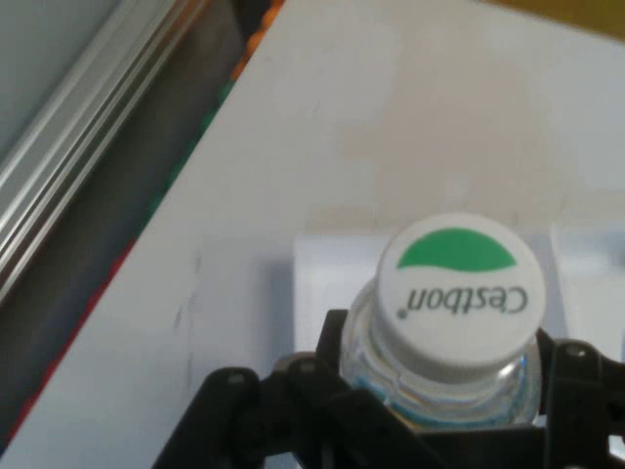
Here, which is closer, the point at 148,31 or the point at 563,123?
the point at 563,123

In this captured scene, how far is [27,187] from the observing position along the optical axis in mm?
632

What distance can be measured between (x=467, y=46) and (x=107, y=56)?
1.303ft

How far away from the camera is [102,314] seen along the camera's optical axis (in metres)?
0.533

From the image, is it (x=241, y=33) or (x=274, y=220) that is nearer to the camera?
(x=274, y=220)

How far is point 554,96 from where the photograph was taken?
58.2 cm

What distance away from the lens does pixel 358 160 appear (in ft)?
1.872

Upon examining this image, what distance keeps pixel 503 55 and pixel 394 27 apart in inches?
4.54

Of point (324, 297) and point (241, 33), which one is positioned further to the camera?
point (241, 33)

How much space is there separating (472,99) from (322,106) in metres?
0.148

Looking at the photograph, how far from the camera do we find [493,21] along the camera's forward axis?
2.033 feet

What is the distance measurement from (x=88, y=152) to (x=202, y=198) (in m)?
0.184

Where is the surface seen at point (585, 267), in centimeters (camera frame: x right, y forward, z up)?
(23.6, 51.7, -2.9)

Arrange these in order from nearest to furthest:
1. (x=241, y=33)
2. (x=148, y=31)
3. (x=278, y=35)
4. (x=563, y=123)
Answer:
(x=563, y=123)
(x=278, y=35)
(x=148, y=31)
(x=241, y=33)

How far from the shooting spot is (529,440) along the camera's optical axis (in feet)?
0.353

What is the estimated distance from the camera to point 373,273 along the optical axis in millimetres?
527

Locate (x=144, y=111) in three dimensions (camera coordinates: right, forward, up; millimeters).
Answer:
(-207, 727, 149)

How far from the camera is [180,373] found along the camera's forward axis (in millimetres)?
508

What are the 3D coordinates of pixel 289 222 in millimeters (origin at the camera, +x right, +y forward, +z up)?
(-22, 552, 11)

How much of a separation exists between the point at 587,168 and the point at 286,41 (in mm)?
325

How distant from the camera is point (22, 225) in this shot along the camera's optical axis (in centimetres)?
62.4

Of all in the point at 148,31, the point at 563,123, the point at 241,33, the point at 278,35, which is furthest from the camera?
the point at 241,33

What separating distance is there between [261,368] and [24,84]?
15.80 inches
